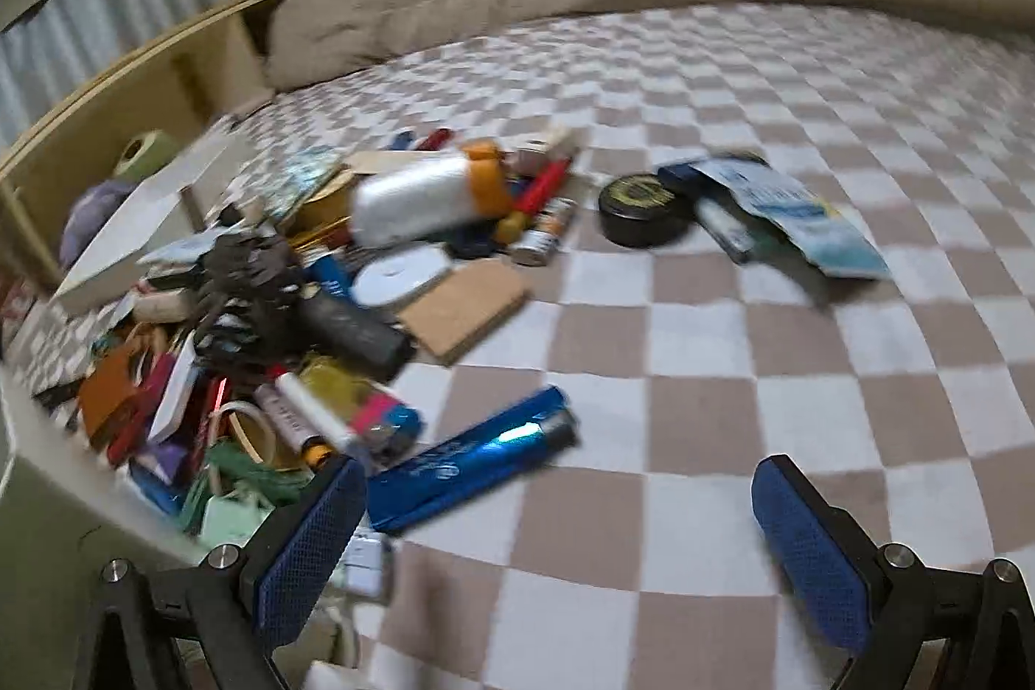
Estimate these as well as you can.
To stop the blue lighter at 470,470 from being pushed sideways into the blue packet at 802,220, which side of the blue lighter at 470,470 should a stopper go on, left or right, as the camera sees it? Right
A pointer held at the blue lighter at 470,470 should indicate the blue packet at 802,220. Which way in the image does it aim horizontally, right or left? Right
